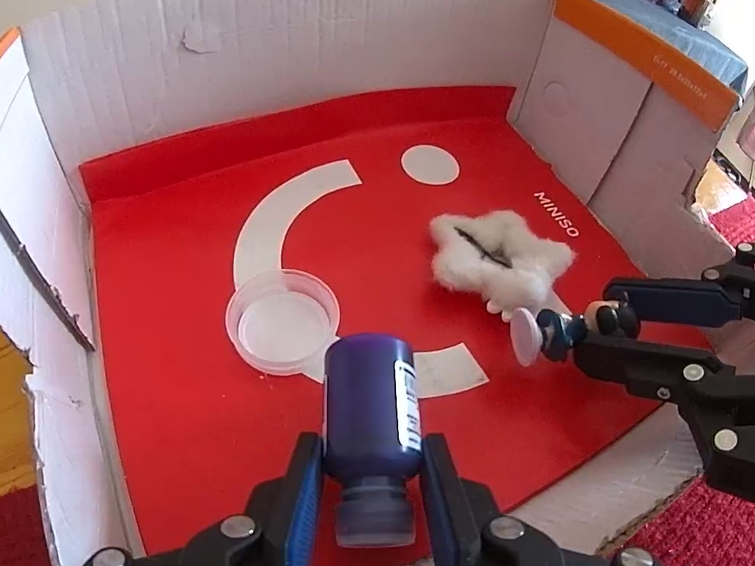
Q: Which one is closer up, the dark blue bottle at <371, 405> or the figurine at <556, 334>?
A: The dark blue bottle.
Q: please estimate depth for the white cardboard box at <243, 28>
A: Roughly 152mm.
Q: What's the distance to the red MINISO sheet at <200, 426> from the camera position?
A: Roughly 139mm.
